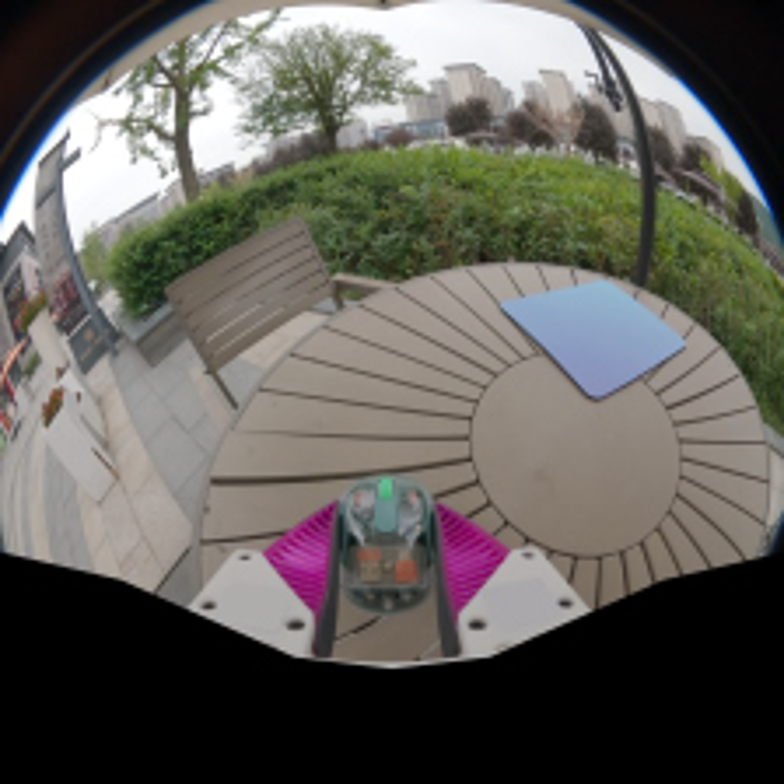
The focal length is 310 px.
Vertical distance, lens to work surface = 0.234 m
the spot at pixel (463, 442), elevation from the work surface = 0.000 m
